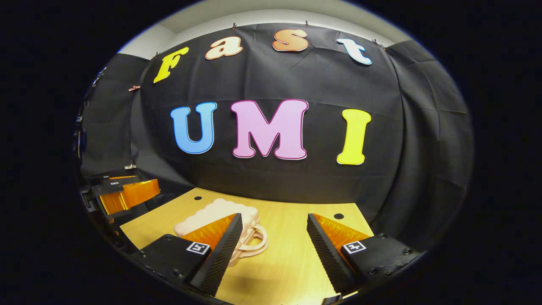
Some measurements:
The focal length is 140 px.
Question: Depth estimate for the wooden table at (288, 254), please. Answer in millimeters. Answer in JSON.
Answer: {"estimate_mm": 376}

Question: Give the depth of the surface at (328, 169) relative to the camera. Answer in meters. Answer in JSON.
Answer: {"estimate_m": 0.628}

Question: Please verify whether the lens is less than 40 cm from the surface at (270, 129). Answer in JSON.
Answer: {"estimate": false}

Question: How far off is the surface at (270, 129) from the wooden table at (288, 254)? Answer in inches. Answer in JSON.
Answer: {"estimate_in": 23.4}

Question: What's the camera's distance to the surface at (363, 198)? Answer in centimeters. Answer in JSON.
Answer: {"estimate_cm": 65.2}

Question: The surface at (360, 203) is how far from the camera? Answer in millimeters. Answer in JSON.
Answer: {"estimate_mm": 666}

